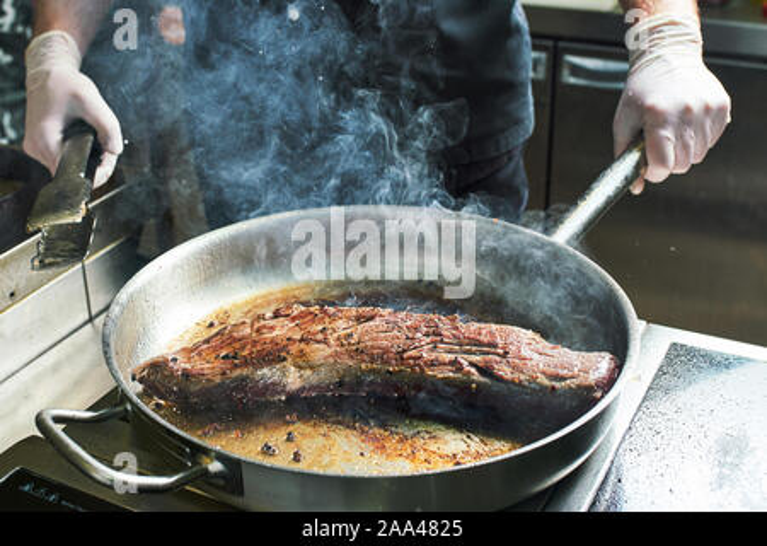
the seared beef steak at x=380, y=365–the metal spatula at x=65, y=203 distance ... 24.8 cm
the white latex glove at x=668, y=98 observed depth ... 95.6 cm
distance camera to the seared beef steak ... 83.0 cm
